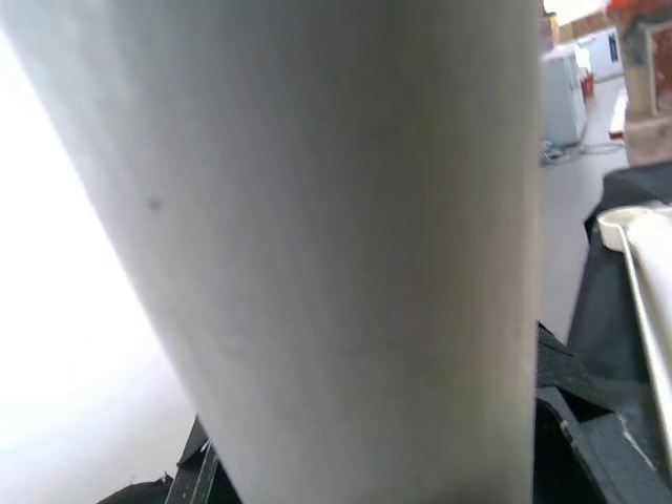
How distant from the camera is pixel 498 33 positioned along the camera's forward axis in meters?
0.045

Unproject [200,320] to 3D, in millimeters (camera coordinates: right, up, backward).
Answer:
(-18, -10, -56)

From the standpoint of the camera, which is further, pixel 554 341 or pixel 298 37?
pixel 554 341

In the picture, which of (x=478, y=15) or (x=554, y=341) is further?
(x=554, y=341)

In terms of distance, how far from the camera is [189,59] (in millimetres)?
42

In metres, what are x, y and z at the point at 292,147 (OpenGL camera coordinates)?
(-0.005, 0.010, -0.044)

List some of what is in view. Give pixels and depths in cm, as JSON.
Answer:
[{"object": "leg", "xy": [315, 252], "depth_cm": 4.8}]

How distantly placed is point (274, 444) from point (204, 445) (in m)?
0.016

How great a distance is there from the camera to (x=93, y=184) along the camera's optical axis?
0.178 ft

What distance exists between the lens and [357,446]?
60 millimetres

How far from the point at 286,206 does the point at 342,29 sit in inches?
0.73

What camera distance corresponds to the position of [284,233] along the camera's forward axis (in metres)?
0.047

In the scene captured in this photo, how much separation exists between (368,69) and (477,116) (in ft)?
0.045

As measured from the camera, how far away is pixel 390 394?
0.057 meters

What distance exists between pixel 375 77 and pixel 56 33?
0.034m

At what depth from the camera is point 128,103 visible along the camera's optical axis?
0.148 ft

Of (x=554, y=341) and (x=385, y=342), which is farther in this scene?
(x=554, y=341)

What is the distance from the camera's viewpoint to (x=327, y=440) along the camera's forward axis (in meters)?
0.060
